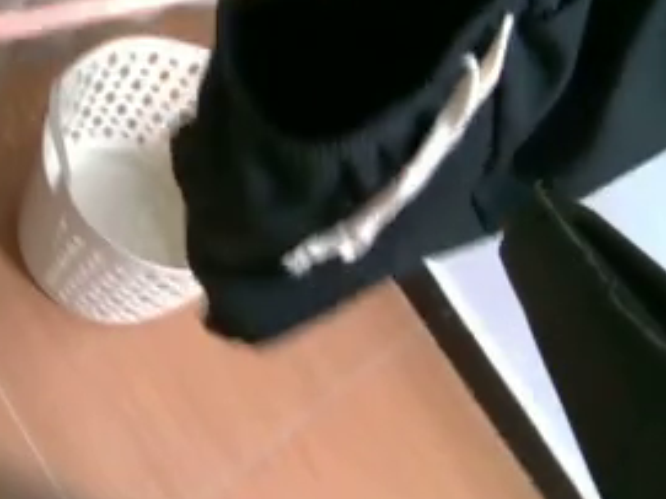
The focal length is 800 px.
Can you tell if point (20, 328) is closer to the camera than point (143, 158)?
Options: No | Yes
Yes
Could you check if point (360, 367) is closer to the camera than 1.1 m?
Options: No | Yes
No
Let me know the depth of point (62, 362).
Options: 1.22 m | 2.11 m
1.22 m
